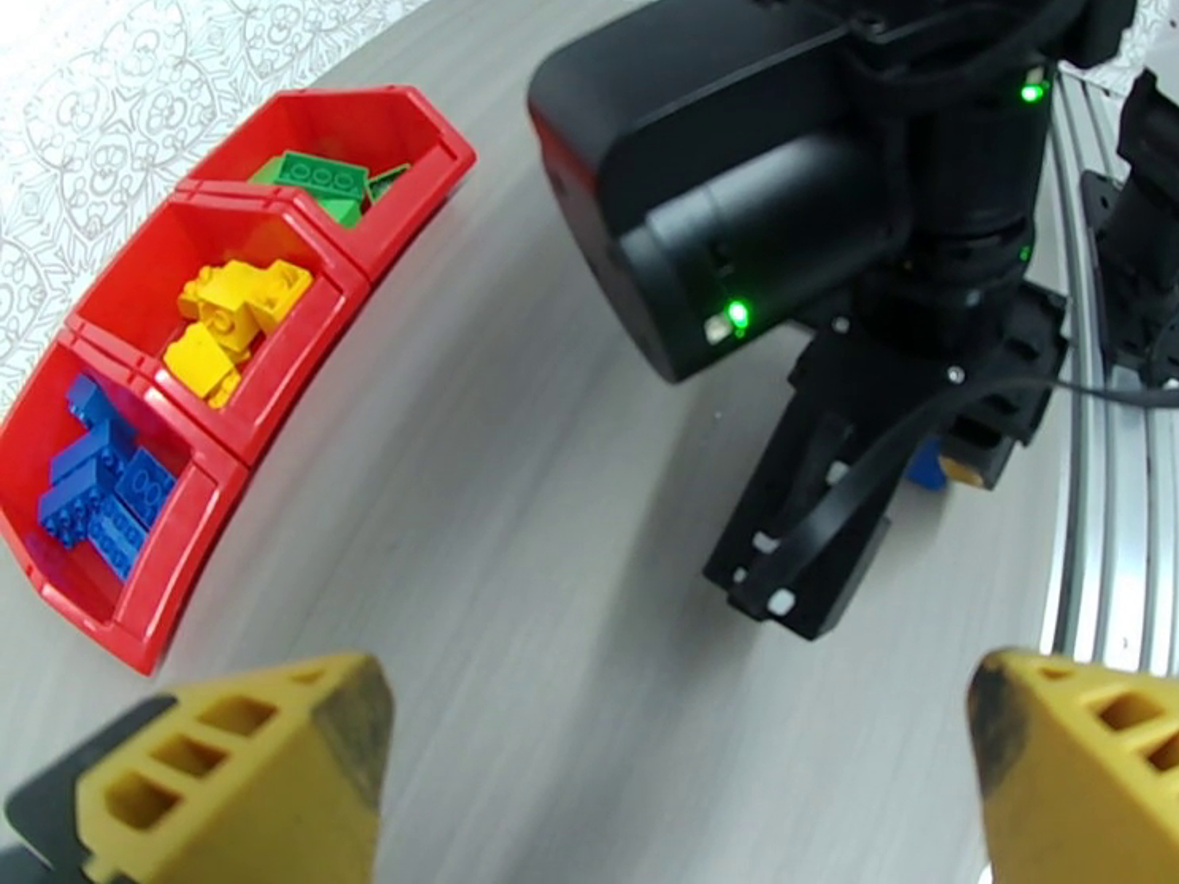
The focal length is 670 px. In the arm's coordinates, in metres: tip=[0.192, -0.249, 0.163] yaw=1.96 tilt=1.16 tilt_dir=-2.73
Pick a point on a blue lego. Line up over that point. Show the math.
Blue lego: at (148, 483)
Where the gripper would land: (686, 781)
Offset right in the picture ≈ -0.282 m
Offset up in the picture ≈ 0.107 m
Picture right, in the arm's axes = (cos(yaw), sin(yaw)) = (cos(1.96), sin(1.96)) = (-0.379, 0.925)
Picture up, in the arm's axes = (-sin(yaw), cos(yaw)) = (-0.925, -0.379)
Move = offset right × picture right + offset up × picture up = -0.282 × (-0.379, 0.925) + 0.107 × (-0.925, -0.379) = (0.008, -0.301) m
New position = tip + move = (0.192, -0.249) + (0.008, -0.301) = (0.200, -0.550) m
Distance to move = √(0.008² + (-0.301)²) = 0.301 m
Lined up already (within 0.02 m)? 0.301 ≥ 0.02, so no
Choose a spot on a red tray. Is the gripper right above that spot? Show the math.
Red tray: at (376, 127)
Where the gripper would land: (686, 781)
Offset right in the picture ≈ -0.198 m
Offset up in the picture ≈ 0.363 m
Picture right, in the arm's axes = (cos(yaw), sin(yaw)) = (cos(1.96), sin(1.96)) = (-0.379, 0.925)
Picture up, in the arm's axes = (-sin(yaw), cos(yaw)) = (-0.925, -0.379)
Move = offset right × picture right + offset up × picture up = -0.198 × (-0.379, 0.925) + 0.363 × (-0.925, -0.379) = (-0.261, -0.321) m
New position = tip + move = (0.192, -0.249) + (-0.261, -0.321) = (-0.069, -0.570) m
Distance to move = √((-0.261)² + (-0.321)²) = 0.414 m
Lined up (within 0.02 m)? 0.414 ≥ 0.02, so no
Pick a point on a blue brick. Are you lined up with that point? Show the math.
Blue brick: at (108, 443)
Where the gripper would land: (686, 781)
Offset right in the picture ≈ -0.328 m
Offset up in the picture ≈ 0.126 m
Picture right, in the arm's axes = (cos(yaw), sin(yaw)) = (cos(1.96), sin(1.96)) = (-0.379, 0.925)
Picture up, in the arm's axes = (-sin(yaw), cos(yaw)) = (-0.925, -0.379)
Move = offset right × picture right + offset up × picture up = -0.328 × (-0.379, 0.925) + 0.126 × (-0.925, -0.379) = (0.008, -0.351) m
New position = tip + move = (0.192, -0.249) + (0.008, -0.351) = (0.200, -0.600) m
Distance to move = √(0.008² + (-0.351)²) = 0.351 m
Lined up (within 0.02 m)? 0.351 ≥ 0.02, so no
